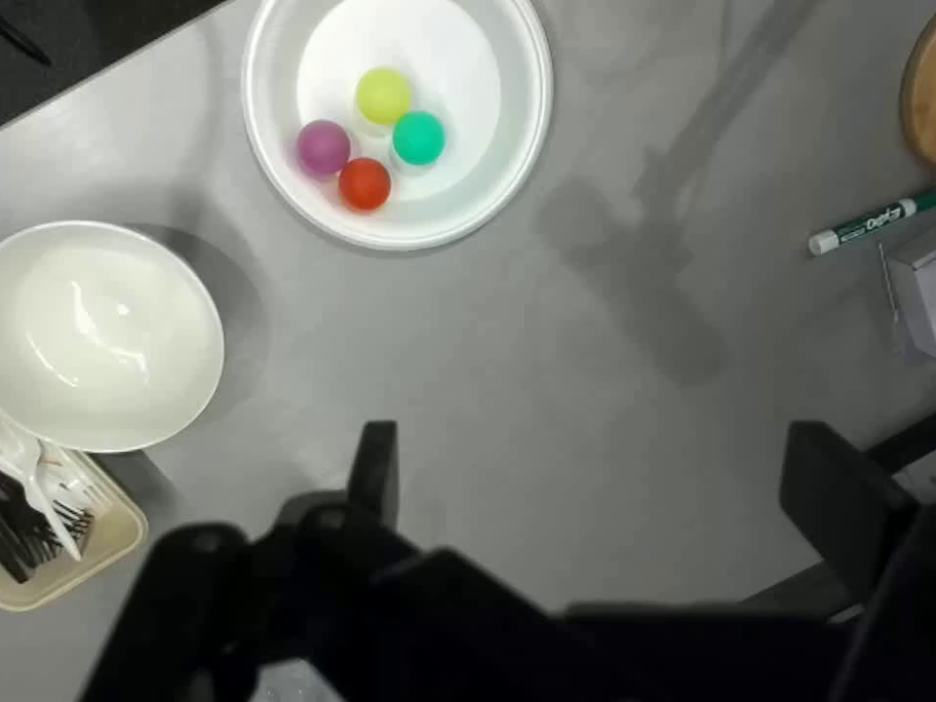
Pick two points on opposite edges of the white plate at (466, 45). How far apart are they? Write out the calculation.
True size ~ 22.3 cm
Edges: (247, 125), (548, 125)
Size in pixels = 548 - 247 = 301 px
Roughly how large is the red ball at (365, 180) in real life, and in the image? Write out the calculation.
True size ~ 3.8 cm
Edges: (365, 158), (365, 211)
Size in pixels = 211 - 158 = 53 px
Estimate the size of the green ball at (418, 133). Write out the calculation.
True size ~ 3.8 cm
Edges: (418, 111), (418, 165)
Size in pixels = 165 - 111 = 54 px
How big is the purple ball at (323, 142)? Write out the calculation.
True size ~ 3.9 cm
Edges: (323, 120), (323, 176)
Size in pixels = 176 - 120 = 56 px
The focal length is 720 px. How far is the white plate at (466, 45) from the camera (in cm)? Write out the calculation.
Distance from the camera = focal length * true size / size in pixels = 720 * 22.3 / 301 = 53.3 cm
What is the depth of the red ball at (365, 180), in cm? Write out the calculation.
Distance from the camera = focal length * true size / size in pixels = 720 * 3.8 / 53 = 51.6 cm
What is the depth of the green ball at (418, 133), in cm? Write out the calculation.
Distance from the camera = focal length * true size / size in pixels = 720 * 3.8 / 54 = 50.7 cm
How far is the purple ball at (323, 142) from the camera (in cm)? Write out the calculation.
Distance from the camera = focal length * true size / size in pixels = 720 * 3.9 / 56 = 50.1 cm
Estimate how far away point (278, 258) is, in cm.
57.5
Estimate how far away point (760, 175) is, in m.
0.605
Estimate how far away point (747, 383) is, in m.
0.684
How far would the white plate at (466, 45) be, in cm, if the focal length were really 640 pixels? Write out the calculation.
Distance from the camera = focal length * true size / size in pixels = 640 * 22.3 / 301 = 47.4 cm
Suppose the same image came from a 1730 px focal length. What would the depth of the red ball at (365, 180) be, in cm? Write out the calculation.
Distance from the camera = focal length * true size / size in pixels = 1730 * 3.8 / 53 = 124.0 cm
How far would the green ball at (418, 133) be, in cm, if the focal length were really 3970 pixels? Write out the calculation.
Distance from the camera = focal length * true size / size in pixels = 3970 * 3.8 / 54 = 279.4 cm
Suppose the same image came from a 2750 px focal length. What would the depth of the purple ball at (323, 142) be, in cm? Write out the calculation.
Distance from the camera = focal length * true size / size in pixels = 2750 * 3.9 / 56 = 191.5 cm
